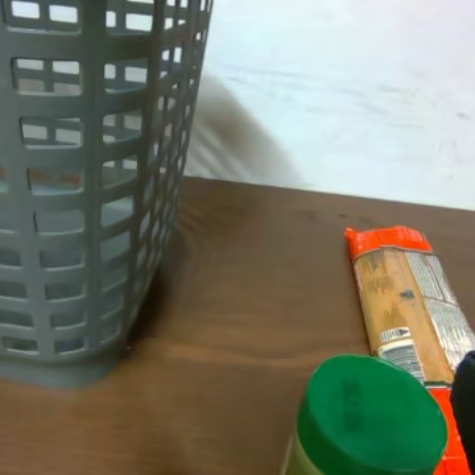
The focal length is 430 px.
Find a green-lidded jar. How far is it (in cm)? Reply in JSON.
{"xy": [374, 409], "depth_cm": 14.6}
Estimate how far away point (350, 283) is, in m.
0.434
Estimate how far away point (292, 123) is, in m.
0.581
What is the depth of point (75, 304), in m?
0.242
